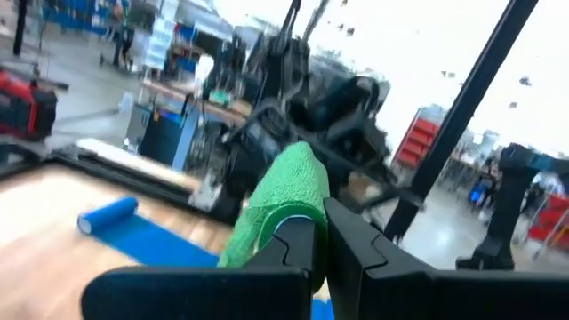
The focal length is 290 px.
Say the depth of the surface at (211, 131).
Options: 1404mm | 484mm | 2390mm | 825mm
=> 2390mm
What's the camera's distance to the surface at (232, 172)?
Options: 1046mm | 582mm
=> 582mm
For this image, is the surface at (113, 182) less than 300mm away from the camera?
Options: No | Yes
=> No
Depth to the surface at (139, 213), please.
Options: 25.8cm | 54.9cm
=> 54.9cm
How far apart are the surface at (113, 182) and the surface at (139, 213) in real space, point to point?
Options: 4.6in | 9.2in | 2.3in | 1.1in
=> 4.6in
